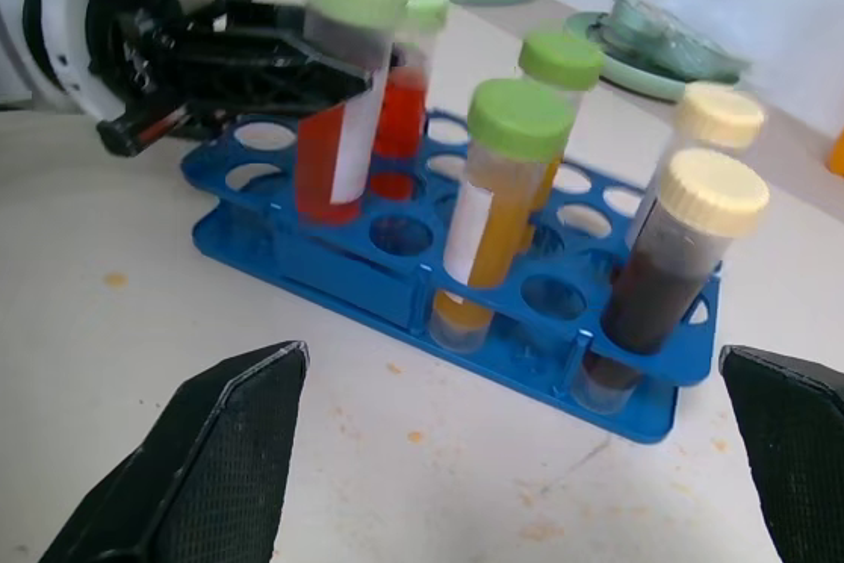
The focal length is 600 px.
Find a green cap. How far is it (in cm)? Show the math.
Position in the image: (519, 120)
Edge pixels: (472, 103), (568, 135)
Size in the image = √((568 - 472)² + (135 - 103)²) = 101 px
Real size ≈ 3.4 cm
Depth = focal length · real size / size in the image = 600 · 3.4 / 101 = 20.2 cm
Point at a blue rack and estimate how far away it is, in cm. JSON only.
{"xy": [374, 268], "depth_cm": 25.5}
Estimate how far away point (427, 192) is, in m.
0.285
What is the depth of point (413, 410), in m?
0.254
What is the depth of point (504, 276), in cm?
24.9
